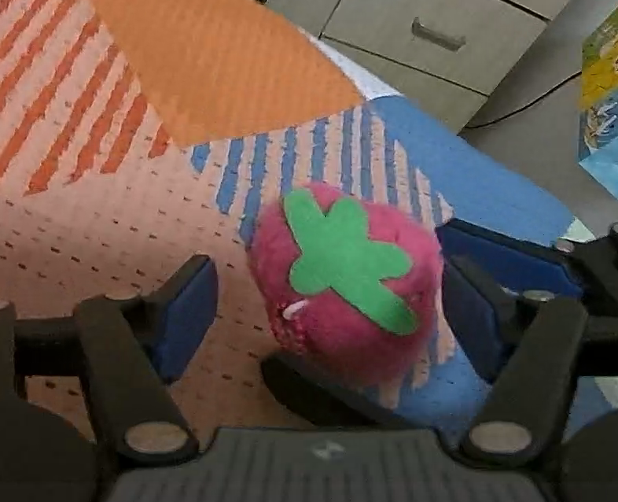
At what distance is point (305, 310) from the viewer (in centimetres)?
17.1

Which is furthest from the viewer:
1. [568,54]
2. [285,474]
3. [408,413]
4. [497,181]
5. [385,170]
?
[568,54]

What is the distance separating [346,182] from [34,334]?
180mm

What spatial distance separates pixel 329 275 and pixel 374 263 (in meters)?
0.014

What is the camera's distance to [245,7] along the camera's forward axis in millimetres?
297

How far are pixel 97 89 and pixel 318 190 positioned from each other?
0.097m

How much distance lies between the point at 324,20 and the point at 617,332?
2.883 feet

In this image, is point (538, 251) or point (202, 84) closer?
point (538, 251)

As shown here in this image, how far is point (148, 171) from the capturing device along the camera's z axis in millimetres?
202

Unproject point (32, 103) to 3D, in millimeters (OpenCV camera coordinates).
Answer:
(-102, -50, 193)

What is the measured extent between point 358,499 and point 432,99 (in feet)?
3.436

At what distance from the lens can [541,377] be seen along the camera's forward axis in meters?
0.078

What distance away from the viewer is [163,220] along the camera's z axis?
0.195m

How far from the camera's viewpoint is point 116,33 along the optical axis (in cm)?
23.2

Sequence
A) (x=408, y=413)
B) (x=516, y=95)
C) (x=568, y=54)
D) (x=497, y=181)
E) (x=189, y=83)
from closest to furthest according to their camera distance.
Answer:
(x=408, y=413) → (x=189, y=83) → (x=497, y=181) → (x=568, y=54) → (x=516, y=95)

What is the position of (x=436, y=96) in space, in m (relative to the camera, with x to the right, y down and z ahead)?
(0.234, -0.278, 1.030)

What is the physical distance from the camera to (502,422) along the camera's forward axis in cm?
6.9

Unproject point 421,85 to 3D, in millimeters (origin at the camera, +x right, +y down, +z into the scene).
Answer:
(200, -291, 1004)

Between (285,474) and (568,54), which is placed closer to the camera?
(285,474)

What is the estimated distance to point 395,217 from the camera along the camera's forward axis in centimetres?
18.6

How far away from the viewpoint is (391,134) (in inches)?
11.34

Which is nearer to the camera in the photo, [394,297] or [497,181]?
[394,297]
